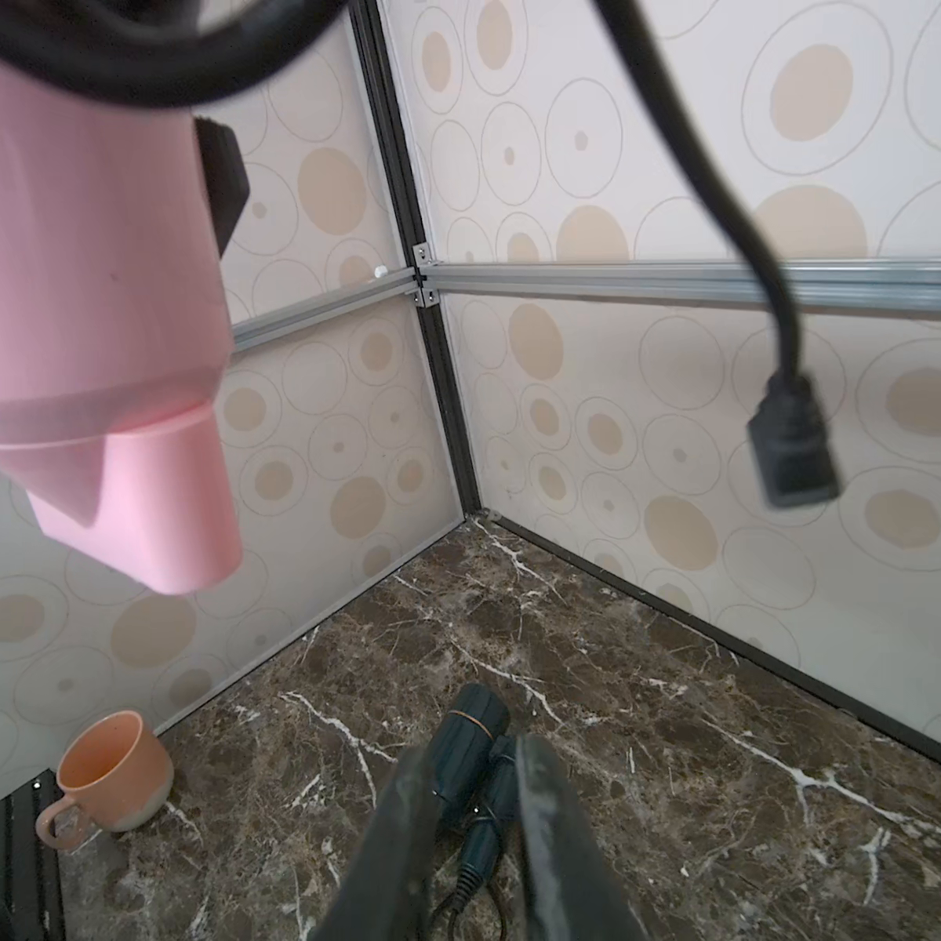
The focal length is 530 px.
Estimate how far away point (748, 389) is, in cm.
54.7
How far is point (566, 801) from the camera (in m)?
0.079
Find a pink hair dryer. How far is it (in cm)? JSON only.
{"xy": [24, 259], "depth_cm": 8.7}
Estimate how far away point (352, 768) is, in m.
0.617
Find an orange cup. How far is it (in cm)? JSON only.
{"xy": [118, 766], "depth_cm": 56.6}
